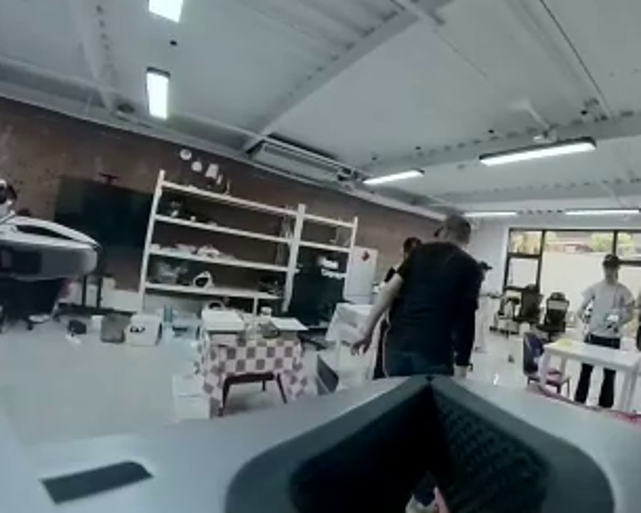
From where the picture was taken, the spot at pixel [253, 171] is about 5.15 m away.
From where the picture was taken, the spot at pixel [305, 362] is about 3.93 m away.
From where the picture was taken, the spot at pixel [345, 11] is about 1.79 m away.
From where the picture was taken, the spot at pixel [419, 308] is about 1.58 m away.
